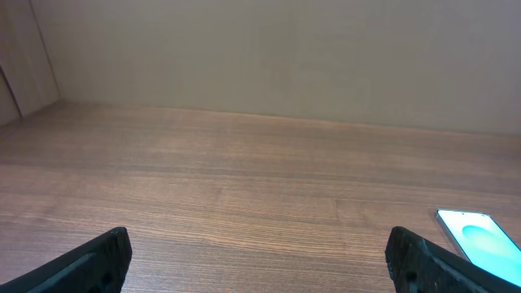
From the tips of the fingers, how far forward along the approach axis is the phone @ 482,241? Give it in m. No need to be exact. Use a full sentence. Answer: The fingertips would draw even with the phone @ 482,241 after a forward move of 0.16 metres.
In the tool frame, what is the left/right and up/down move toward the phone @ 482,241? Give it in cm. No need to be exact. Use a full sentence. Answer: To line the gripper up with the phone @ 482,241 in its own frame, it should move 27 centimetres right and 17 centimetres down.
